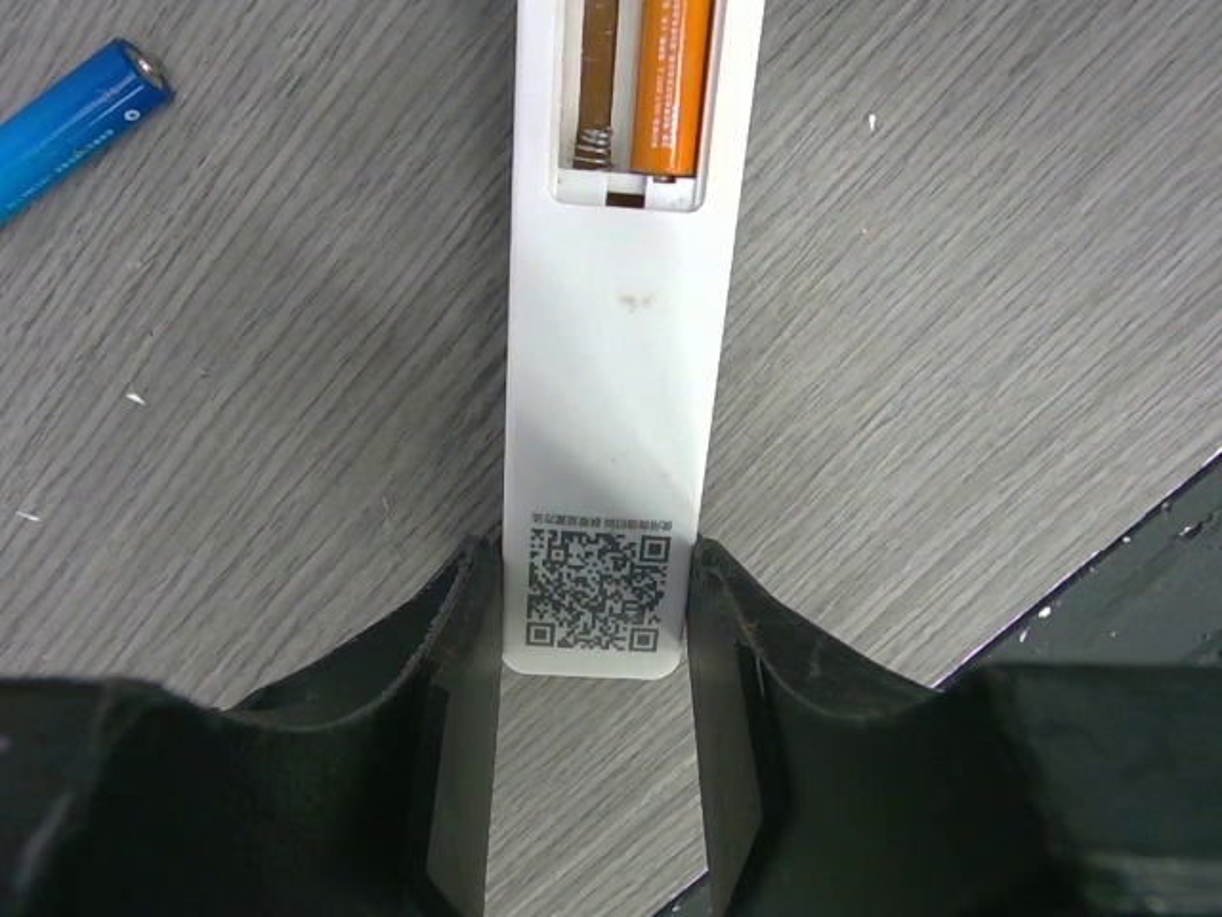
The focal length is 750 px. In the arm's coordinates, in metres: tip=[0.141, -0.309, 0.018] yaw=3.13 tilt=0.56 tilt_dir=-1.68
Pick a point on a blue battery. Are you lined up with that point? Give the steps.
Blue battery: pixel (121, 85)
Where the gripper would land: (596, 554)
Offset right in the image ≈ -0.074 m
Offset up in the image ≈ 0.083 m
Image right, in the arm's axes = (cos(yaw), sin(yaw)) = (cos(3.13), sin(3.13)) = (-1.000, 0.012)
Image up, in the arm's axes = (-sin(yaw), cos(yaw)) = (-0.012, -1.000)
Move = offset right * image right + offset up * image up = -0.074 * (-1.000, 0.012) + 0.083 * (-0.012, -1.000) = (0.073, -0.084) m
New position = tip + move = (0.141, -0.309) + (0.073, -0.084) = (0.214, -0.393) m
Length of the move = sqrt(0.073^2 + (-0.084)^2) = 0.111 m
Lined up (within 0.02 m)? 0.111 >= 0.02, so no
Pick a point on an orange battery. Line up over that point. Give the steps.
Orange battery: pixel (676, 27)
Where the gripper would land: (596, 554)
Offset right in the image ≈ 0.011 m
Offset up in the image ≈ 0.090 m
Image right, in the arm's axes = (cos(yaw), sin(yaw)) = (cos(3.13), sin(3.13)) = (-1.000, 0.012)
Image up, in the arm's axes = (-sin(yaw), cos(yaw)) = (-0.012, -1.000)
Move = offset right * image right + offset up * image up = 0.011 * (-1.000, 0.012) + 0.090 * (-0.012, -1.000) = (-0.012, -0.090) m
New position = tip + move = (0.141, -0.309) + (-0.012, -0.090) = (0.129, -0.399) m
Length of the move = sqrt((-0.012)^2 + (-0.090)^2) = 0.091 m
Lined up before moving (within 0.02 m)? 0.091 >= 0.02, so no
